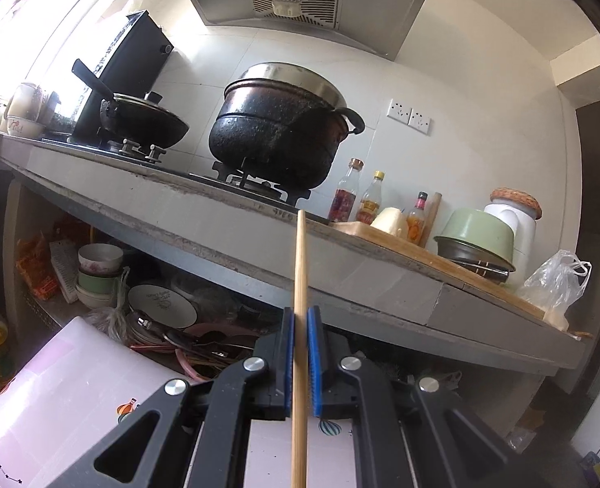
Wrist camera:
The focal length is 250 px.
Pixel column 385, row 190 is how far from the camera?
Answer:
Maybe 80.5cm.
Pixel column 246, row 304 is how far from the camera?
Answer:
Maybe 67.2cm.
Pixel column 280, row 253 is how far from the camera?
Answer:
Maybe 26.2cm.
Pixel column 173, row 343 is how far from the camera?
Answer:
Maybe 35.8cm.
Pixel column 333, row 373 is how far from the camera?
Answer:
Maybe 7.8cm.
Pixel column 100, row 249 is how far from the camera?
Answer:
Maybe 57.3cm.
